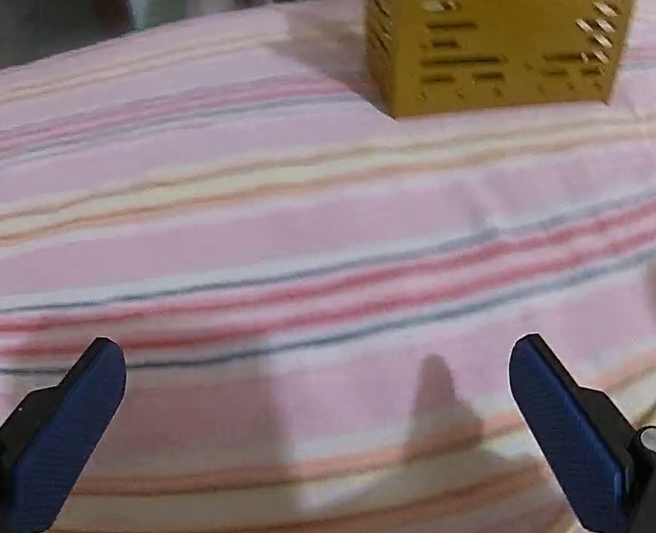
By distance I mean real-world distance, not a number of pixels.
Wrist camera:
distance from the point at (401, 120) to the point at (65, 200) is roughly 17.9 cm
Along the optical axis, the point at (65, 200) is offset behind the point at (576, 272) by 3.9 cm.
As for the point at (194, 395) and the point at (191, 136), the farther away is the point at (191, 136).
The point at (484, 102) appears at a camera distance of 24.1 cm.
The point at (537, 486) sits 12.2 cm from the camera.
